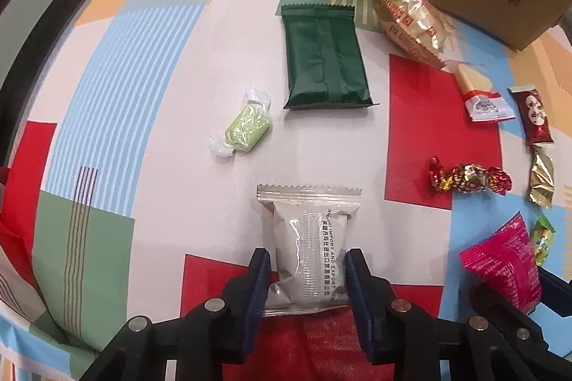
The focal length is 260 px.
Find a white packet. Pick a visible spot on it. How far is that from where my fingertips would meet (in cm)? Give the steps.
Where the fingertips would meet: pixel (307, 258), depth ~ 13.1 cm
White packet: pixel (311, 216), depth ~ 11.2 cm
Ahead = object depth - fingertip depth = 11.2 - 13.1 = -1.9 cm
Right of the fingertips ~ 0.2 cm
Down from the fingertips ~ -2.3 cm
Straight-line distance = sqrt(ahead**2 + right**2 + down**2) = sqrt((-1.9)**2 + 0.2**2 + (-2.3)**2) = 3.0 cm
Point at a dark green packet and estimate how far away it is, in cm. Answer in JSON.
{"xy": [326, 69], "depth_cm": 14.5}
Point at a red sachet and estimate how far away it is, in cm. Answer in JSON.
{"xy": [502, 260], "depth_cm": 10.8}
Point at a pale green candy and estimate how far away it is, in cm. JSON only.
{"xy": [251, 123], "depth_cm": 13.7}
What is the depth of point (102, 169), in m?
0.13
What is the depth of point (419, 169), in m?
0.15
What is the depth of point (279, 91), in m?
0.15
